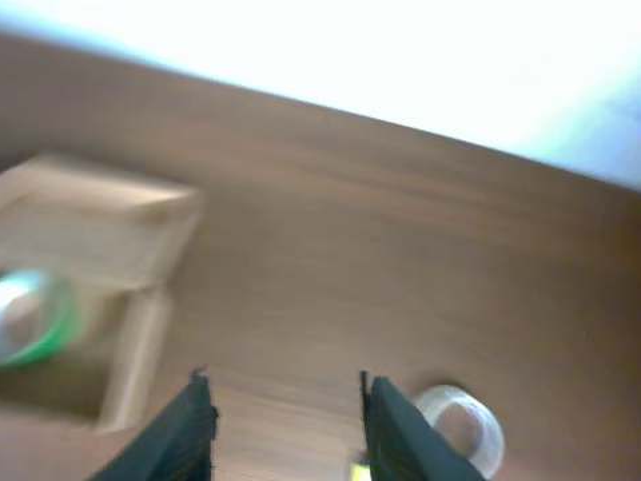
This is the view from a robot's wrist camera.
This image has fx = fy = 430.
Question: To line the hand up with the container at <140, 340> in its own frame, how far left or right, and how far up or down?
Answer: Left by 5.8 inches, then down by 7.6 inches

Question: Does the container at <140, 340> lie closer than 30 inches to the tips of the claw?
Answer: Yes

